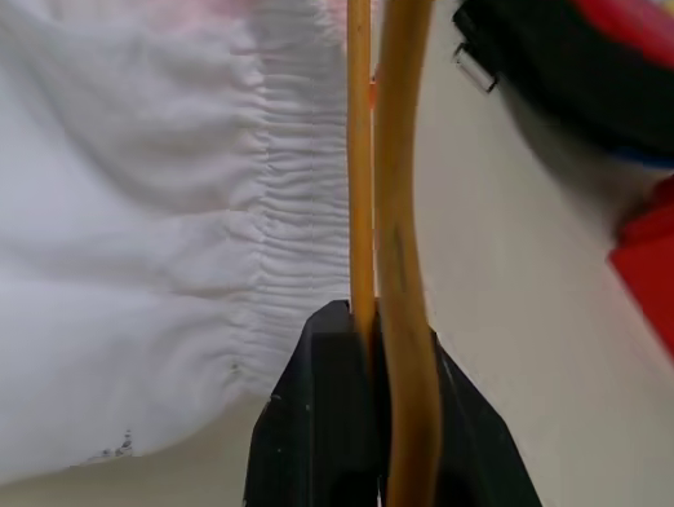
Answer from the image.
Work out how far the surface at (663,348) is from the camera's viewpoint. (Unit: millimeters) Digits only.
385

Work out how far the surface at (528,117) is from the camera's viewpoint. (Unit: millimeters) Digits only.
380

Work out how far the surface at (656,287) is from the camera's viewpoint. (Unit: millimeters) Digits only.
361

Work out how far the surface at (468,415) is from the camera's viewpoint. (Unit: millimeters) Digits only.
65

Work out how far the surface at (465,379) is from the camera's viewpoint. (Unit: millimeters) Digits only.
69

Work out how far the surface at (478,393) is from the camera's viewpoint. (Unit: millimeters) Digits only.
68

